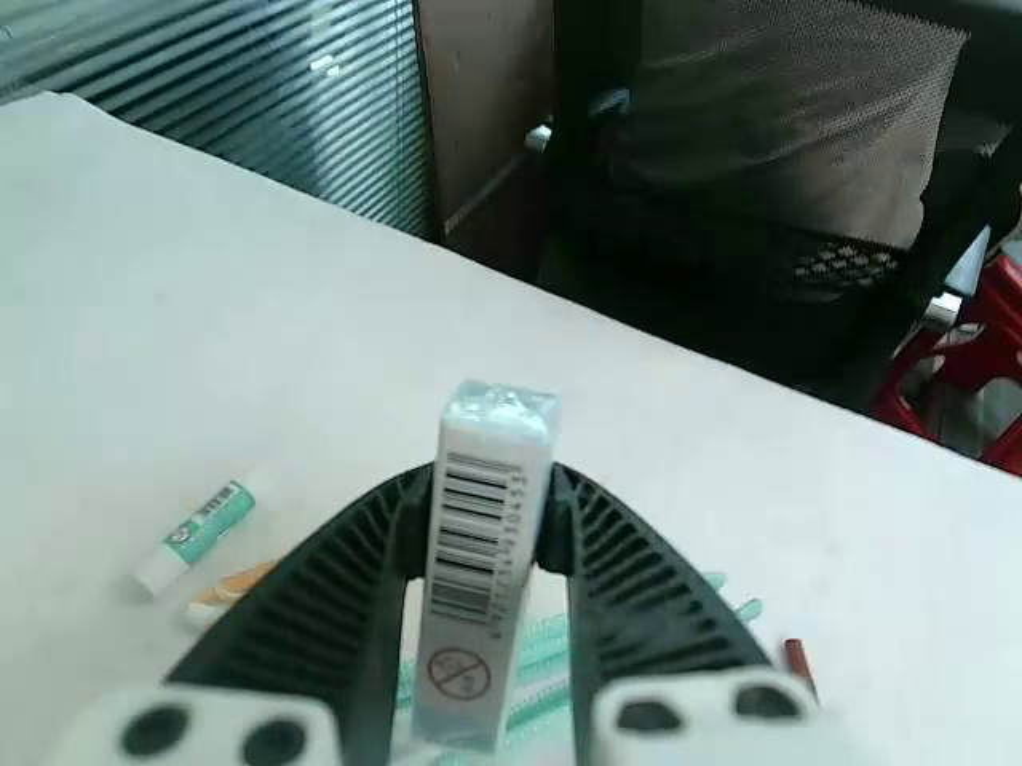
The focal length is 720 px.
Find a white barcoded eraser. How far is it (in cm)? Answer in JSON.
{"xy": [479, 544], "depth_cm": 12.5}
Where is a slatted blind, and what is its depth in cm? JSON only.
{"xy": [209, 78], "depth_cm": 96.7}
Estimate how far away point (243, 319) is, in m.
0.52
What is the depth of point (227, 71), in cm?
98.7
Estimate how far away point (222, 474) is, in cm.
43.2
